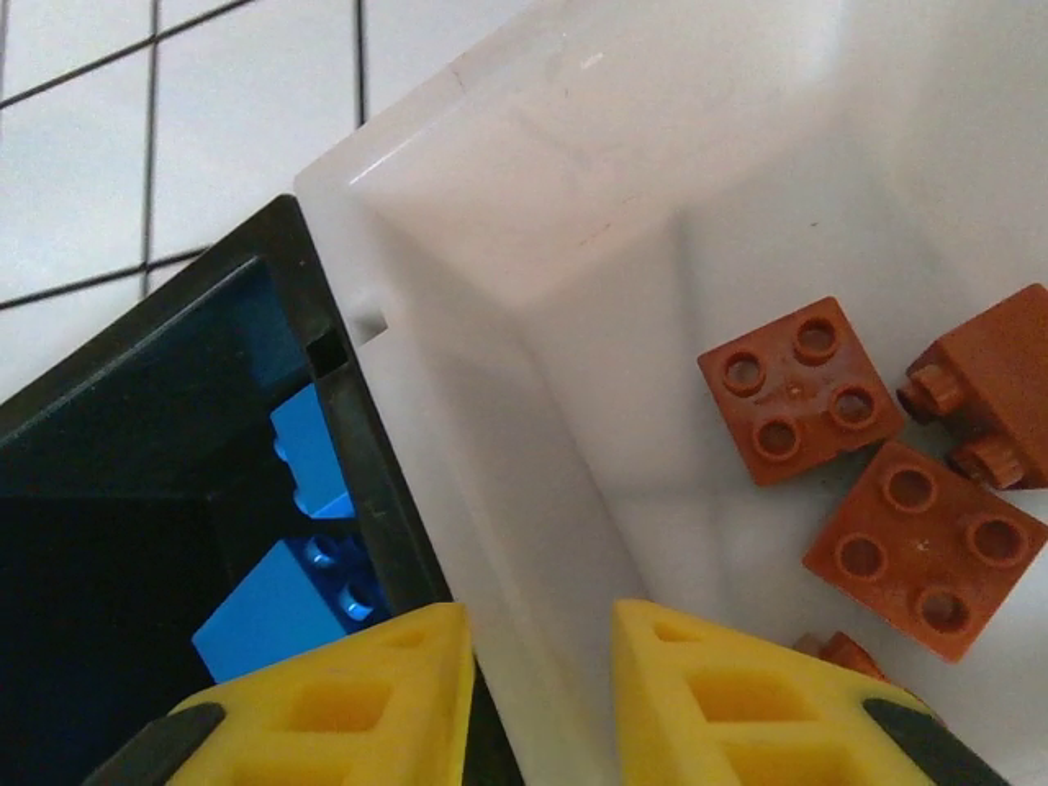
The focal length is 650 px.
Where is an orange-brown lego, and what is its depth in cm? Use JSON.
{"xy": [803, 397], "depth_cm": 13.4}
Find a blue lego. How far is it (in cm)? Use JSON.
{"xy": [303, 446], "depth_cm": 16.3}
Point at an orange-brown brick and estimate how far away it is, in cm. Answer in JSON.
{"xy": [980, 380], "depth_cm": 12.0}
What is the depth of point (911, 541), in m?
0.12
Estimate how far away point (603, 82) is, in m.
0.13
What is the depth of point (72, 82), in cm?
28.0
